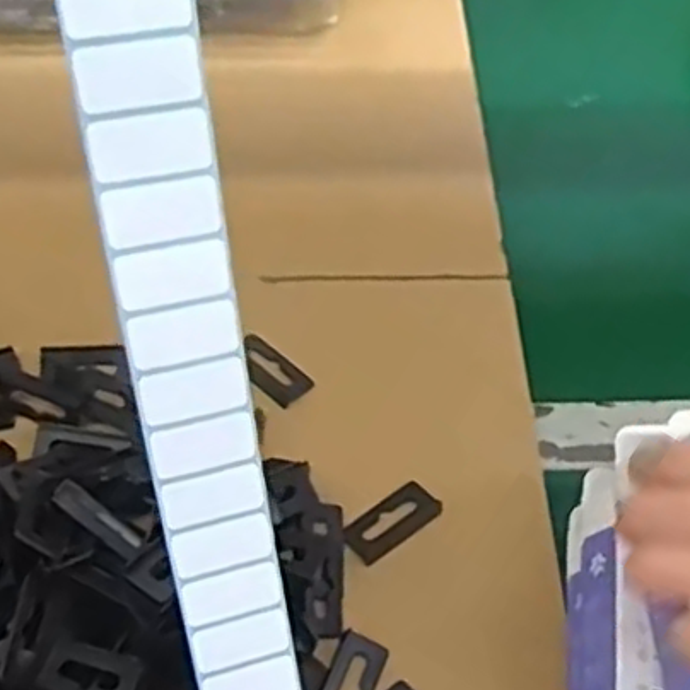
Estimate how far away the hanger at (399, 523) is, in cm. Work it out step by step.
Edges: (350, 551), (430, 493)
Real size ≈ 4.8 cm
Apparent size = √((430 - 350)² + (551 - 493)²) = 99 px
Focal length ≈ 970 px
Depth = focal length · real size / apparent size = 970 · 4.8 / 99 = 47.0 cm
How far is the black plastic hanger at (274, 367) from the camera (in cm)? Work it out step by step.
Edges: (244, 338), (311, 391)
Real size ≈ 4.4 cm
Apparent size = √((311 - 244)² + (391 - 338)²) = 85 px
Depth = focal length · real size / apparent size = 970 · 4.4 / 85 = 50.2 cm
